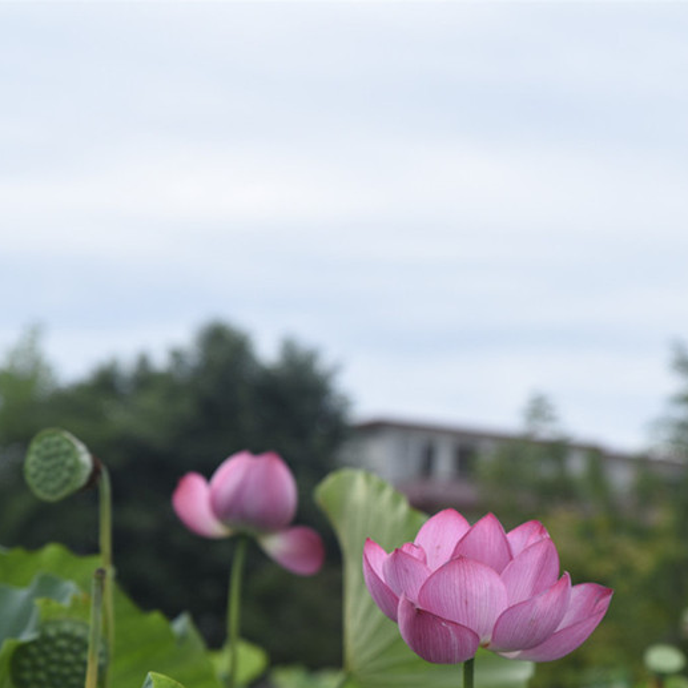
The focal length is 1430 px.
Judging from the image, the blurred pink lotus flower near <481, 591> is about 0.17 m long.
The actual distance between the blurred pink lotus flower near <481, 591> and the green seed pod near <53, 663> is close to 0.50 m.
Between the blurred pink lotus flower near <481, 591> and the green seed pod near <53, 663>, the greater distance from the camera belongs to the green seed pod.
